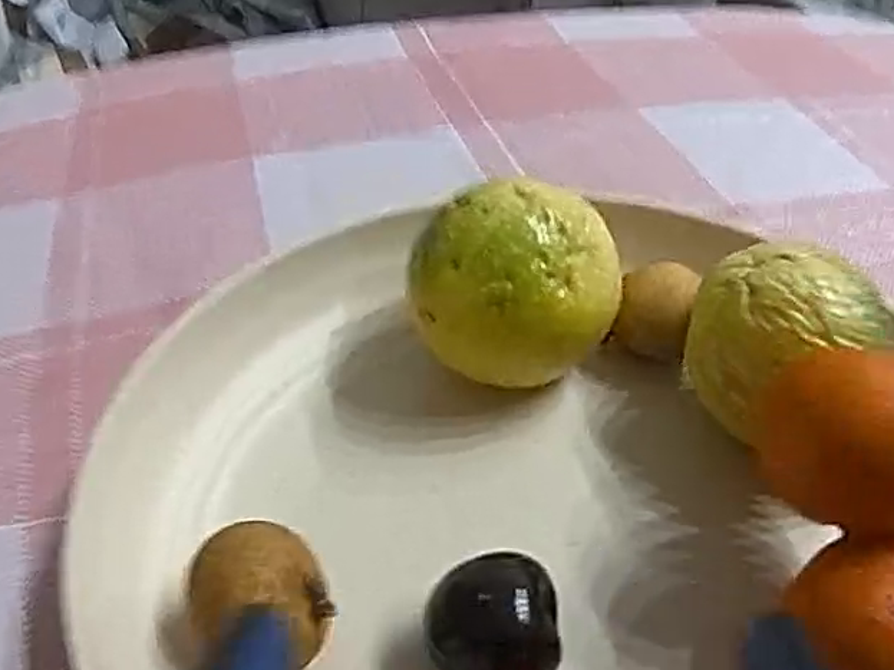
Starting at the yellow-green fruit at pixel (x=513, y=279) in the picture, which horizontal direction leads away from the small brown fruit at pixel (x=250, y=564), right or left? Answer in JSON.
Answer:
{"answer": "right"}
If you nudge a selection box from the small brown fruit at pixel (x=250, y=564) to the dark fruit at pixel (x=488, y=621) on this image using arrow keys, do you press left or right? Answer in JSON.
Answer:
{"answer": "right"}
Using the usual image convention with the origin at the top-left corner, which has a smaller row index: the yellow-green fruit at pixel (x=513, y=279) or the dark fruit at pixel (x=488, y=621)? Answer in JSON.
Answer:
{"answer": "the yellow-green fruit"}
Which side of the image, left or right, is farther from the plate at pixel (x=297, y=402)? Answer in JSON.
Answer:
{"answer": "right"}
